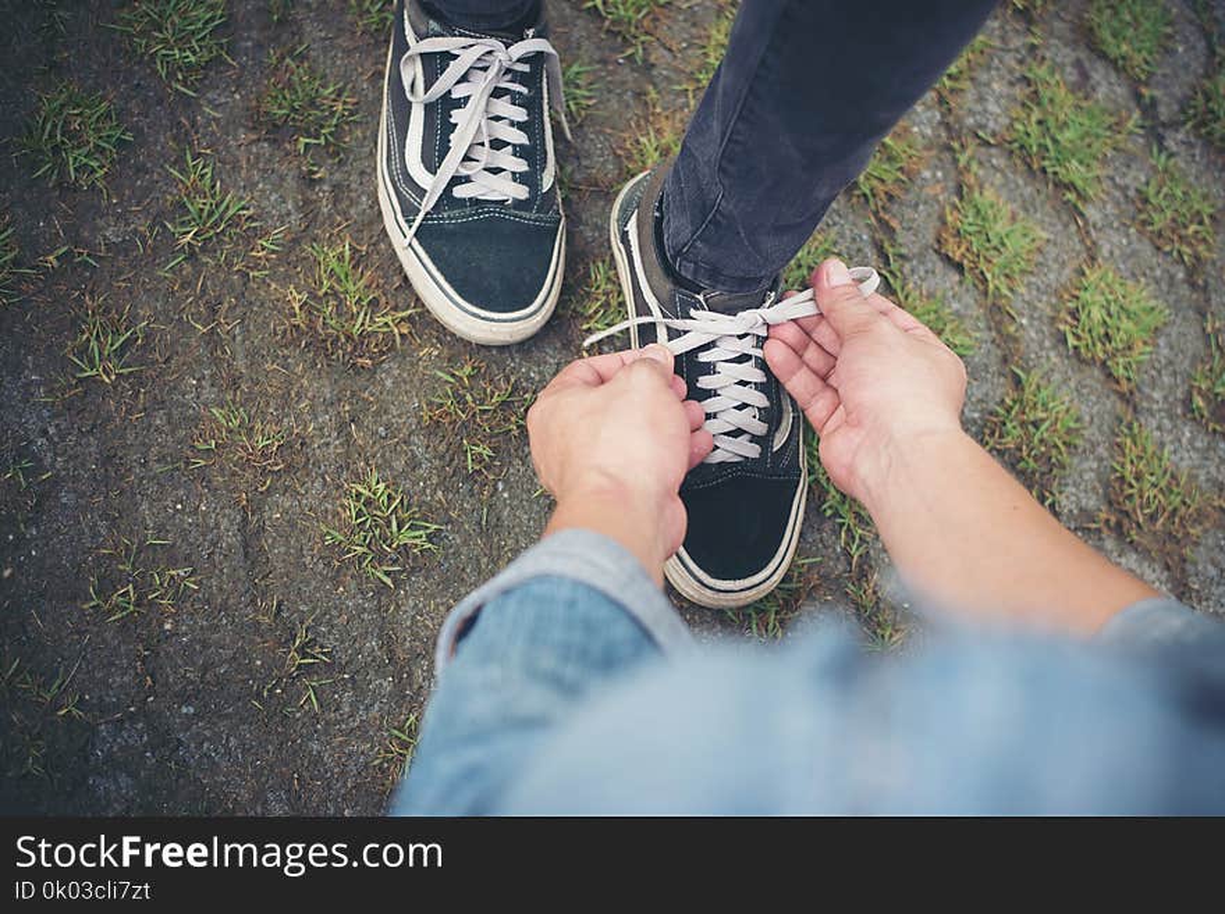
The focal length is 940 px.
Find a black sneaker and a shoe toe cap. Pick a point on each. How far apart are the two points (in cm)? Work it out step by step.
Black sneaker: pixel (734, 405), depth ≈ 62.1 cm
Shoe toe cap: pixel (494, 259), depth ≈ 62.8 cm
Offset across the image ≈ 18.7 cm
Depth offset = 62.8 - 62.1 = 0.7 cm
Distance = √(offset across the image² + depth offset²) = √(18.7² + 0.7²) = 18.7 cm
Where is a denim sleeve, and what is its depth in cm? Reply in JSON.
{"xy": [531, 667], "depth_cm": 35.7}
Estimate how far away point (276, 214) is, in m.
0.665
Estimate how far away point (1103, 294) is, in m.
0.746
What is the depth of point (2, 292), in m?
0.626
